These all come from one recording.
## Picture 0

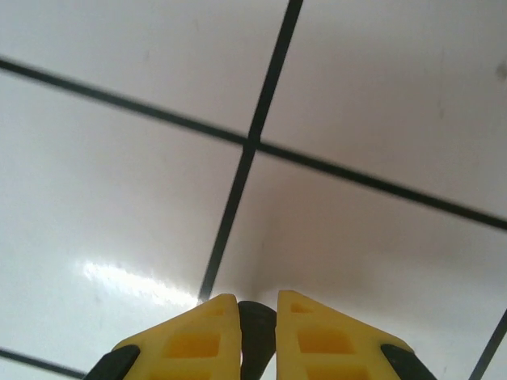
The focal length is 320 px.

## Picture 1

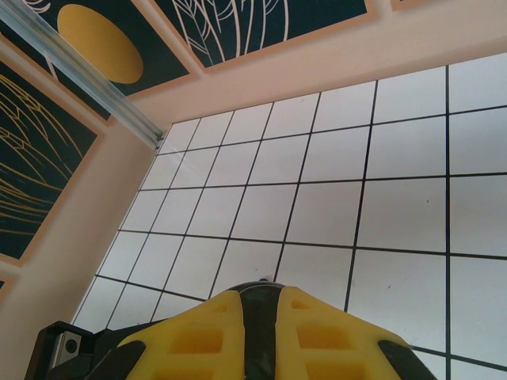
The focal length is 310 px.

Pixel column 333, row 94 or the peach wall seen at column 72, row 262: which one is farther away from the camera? the peach wall seen at column 72, row 262
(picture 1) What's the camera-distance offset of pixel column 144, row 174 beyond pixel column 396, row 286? 403mm
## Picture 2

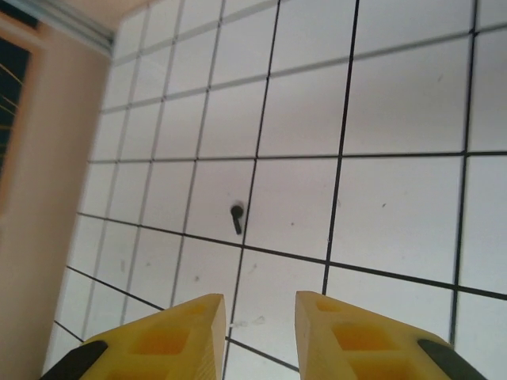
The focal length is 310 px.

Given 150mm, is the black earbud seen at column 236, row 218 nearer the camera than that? no
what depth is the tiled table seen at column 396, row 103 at 274mm
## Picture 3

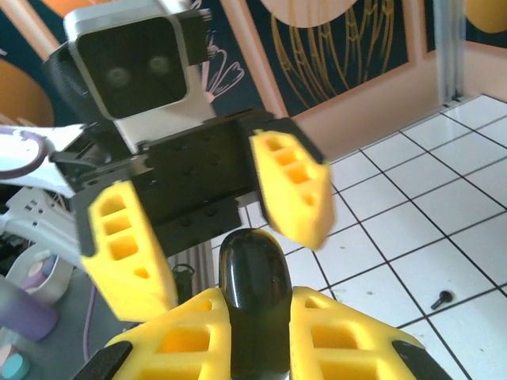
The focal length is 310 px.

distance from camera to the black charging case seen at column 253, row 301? 80mm
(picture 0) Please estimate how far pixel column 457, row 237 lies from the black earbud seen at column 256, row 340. 72mm
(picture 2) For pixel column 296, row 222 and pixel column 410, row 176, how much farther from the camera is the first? 55mm
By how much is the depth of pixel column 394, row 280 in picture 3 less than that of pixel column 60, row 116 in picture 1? 192mm
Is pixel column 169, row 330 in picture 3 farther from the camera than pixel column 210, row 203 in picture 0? no
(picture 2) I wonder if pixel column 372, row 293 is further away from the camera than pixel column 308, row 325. yes
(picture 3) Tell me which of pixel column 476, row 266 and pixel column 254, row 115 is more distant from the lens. pixel column 476, row 266
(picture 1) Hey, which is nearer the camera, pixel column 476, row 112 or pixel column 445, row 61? pixel column 476, row 112
